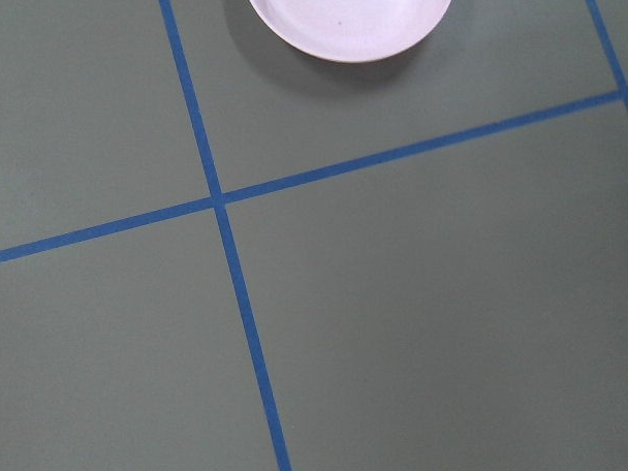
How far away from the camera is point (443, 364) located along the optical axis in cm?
41.3

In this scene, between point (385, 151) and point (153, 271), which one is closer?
point (153, 271)

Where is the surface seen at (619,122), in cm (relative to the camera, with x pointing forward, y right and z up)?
(46.1, 29.1, 10.8)

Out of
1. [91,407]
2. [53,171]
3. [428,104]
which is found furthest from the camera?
[428,104]

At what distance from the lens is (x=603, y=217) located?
0.444 meters

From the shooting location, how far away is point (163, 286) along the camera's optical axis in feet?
1.334

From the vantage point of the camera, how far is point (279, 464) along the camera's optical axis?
39.1 centimetres

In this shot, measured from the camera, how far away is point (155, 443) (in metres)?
0.387

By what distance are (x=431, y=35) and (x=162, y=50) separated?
0.828ft

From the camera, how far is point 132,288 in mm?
405

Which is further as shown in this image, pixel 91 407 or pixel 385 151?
pixel 385 151

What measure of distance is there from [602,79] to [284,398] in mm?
423

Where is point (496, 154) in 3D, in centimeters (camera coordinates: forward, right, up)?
(44.7, 16.9, 7.5)

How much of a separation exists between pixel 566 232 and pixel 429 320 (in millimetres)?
152

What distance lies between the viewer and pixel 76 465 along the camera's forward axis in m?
0.380

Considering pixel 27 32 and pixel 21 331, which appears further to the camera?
pixel 27 32

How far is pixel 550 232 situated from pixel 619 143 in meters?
0.115

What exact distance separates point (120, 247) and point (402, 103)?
0.284 metres

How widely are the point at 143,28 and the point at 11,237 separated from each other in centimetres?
22.0

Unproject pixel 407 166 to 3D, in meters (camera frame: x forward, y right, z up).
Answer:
(0.439, 0.085, 0.063)

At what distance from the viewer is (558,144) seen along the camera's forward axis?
453mm

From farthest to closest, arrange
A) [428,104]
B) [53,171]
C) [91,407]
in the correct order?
[428,104], [53,171], [91,407]

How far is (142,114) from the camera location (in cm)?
42.9
